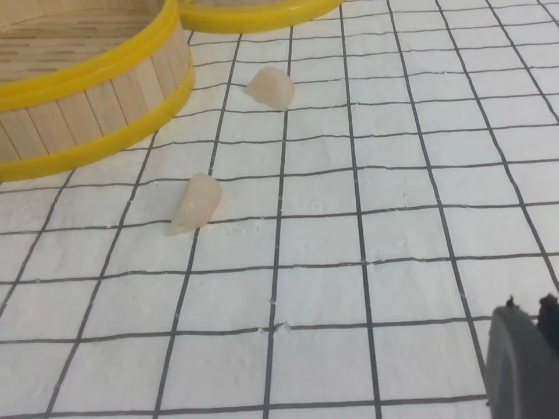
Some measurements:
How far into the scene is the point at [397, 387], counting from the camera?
about 22.9 cm
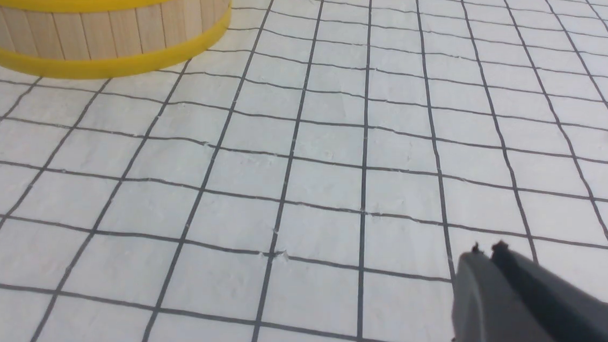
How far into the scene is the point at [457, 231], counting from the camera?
about 28.2 cm
